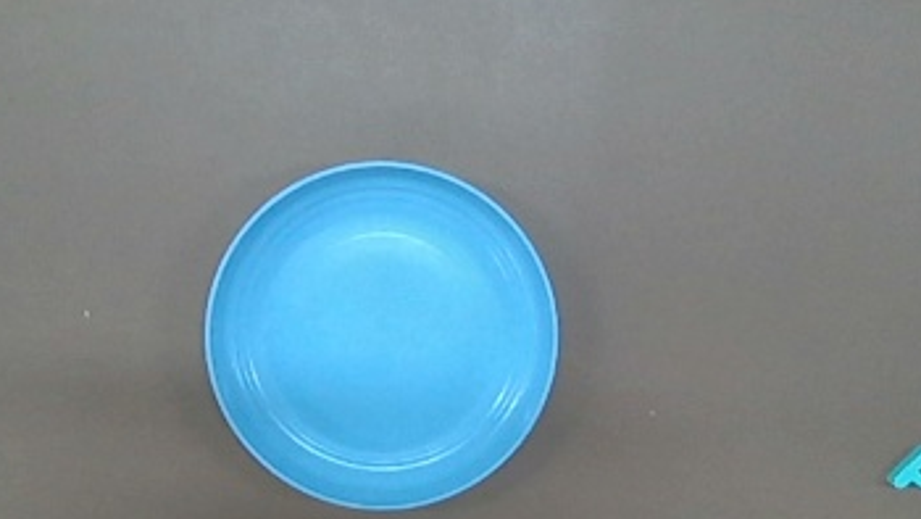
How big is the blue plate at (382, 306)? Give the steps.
Physical size ~ 19.5 cm
Edge pixels: (206, 335), (556, 335)
Size in the image = 556 - 206 = 350 px
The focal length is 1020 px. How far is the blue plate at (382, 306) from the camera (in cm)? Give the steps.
Distance = focal length * physical size / size in the image = 1020 * 19.5 / 350 = 56.8 cm
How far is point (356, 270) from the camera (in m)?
0.579
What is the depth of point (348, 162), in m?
0.574
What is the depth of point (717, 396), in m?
0.603
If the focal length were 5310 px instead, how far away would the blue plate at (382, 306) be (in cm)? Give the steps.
Distance = focal length * physical size / size in the image = 5310 * 19.5 / 350 = 295.8 cm
